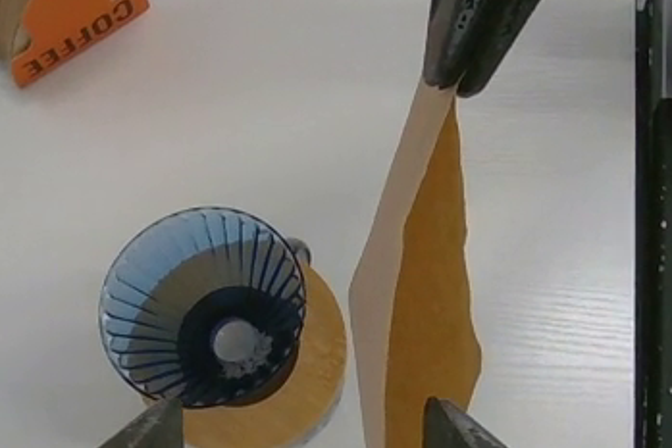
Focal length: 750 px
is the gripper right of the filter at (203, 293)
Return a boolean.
True
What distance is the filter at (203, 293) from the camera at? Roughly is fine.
About 39 cm
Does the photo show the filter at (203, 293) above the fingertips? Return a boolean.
True
